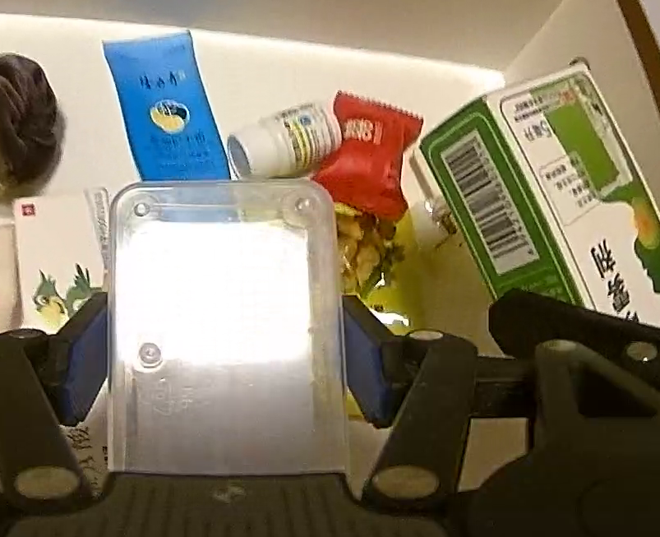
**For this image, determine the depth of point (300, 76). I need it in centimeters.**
Roughly 30.3 centimeters.

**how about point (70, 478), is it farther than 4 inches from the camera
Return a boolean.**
False

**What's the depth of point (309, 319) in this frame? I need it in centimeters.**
It's about 13.1 centimeters away.

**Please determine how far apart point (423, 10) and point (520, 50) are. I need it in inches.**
roughly 2.8 inches

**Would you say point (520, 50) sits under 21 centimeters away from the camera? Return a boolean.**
False

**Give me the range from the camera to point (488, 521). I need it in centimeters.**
Its depth is about 6.0 centimeters.

